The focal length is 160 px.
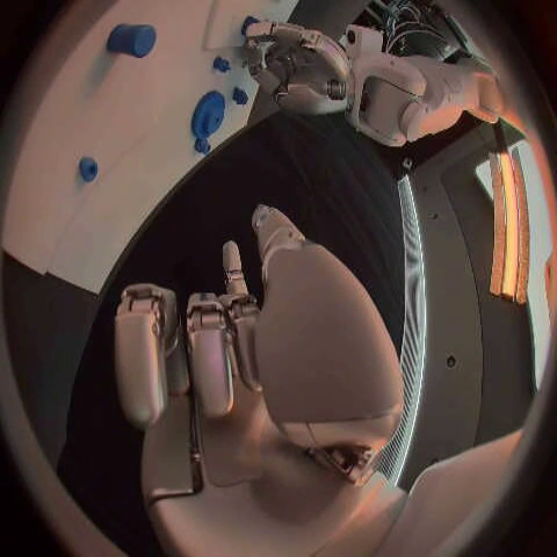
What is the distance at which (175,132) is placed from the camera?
146mm

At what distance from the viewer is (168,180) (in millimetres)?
193

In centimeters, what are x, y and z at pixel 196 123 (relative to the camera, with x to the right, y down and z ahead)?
(-10.6, -16.8, 15.8)

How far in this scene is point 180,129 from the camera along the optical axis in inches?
5.86

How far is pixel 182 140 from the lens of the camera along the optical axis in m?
0.168

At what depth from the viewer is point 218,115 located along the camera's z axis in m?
0.172

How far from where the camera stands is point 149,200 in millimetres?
175

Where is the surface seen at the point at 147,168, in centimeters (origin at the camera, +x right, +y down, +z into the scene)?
(-15.9, -11.0, 14.0)

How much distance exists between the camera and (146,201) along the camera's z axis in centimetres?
17.1

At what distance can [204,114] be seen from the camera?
0.155 metres

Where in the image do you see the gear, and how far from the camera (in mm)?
(209, 114), 159 mm
